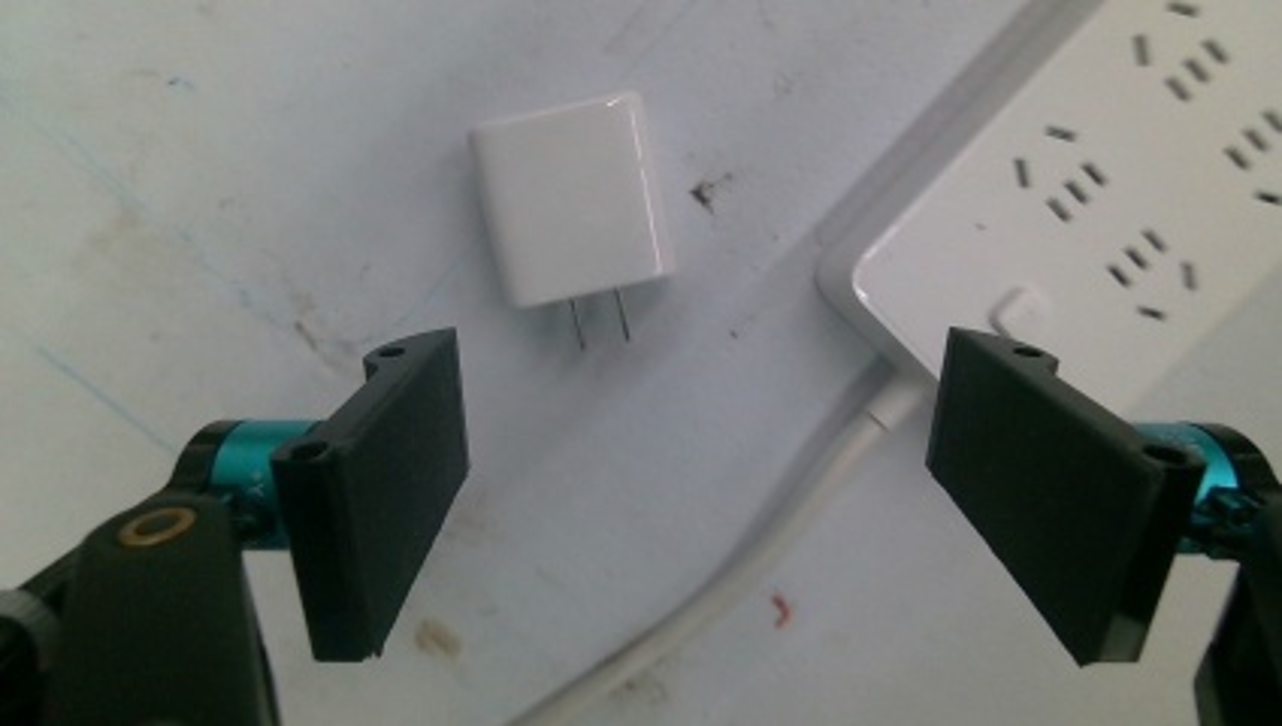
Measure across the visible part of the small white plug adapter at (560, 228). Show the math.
True span ≈ 4.2 cm
Opposite edges: (494, 241), (657, 210)
Apparent span = √((657 - 494)² + (241 - 210)²) = 166 px
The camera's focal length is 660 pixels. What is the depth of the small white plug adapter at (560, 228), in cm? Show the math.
Distance = focal length × true span / apparent span = 660 × 4.2 / 166 = 16.7 cm
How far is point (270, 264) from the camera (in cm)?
19.3
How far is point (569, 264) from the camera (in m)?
0.167
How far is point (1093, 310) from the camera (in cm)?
17.5
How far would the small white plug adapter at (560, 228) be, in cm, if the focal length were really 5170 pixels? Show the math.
Distance = focal length × true span / apparent span = 5170 × 4.2 / 166 = 130.8 cm
